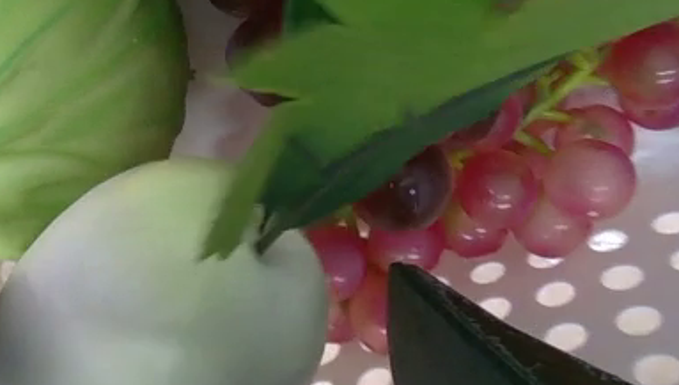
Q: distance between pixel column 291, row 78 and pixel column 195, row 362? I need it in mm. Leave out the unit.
50
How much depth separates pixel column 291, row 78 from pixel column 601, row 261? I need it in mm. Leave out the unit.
81
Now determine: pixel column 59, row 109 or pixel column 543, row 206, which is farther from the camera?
pixel column 543, row 206
